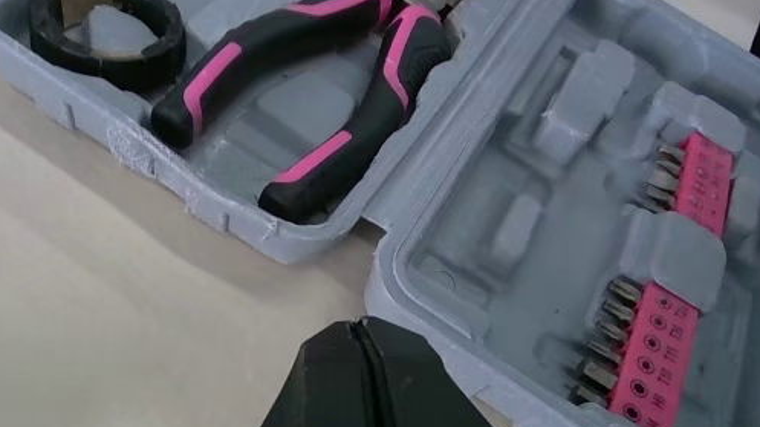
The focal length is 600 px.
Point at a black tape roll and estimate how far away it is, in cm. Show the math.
Pixel: (58, 6)
Opposite edges: (29, 1), (184, 56)
Apparent span = sqrt((184 - 29)**2 + (56 - 1)**2) = 164 px
True span ~ 4.5 cm
Distance from the camera = focal length * true span / apparent span = 600 * 4.5 / 164 = 16.5 cm
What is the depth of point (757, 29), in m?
0.293
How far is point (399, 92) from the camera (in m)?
0.184
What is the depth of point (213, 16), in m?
0.190
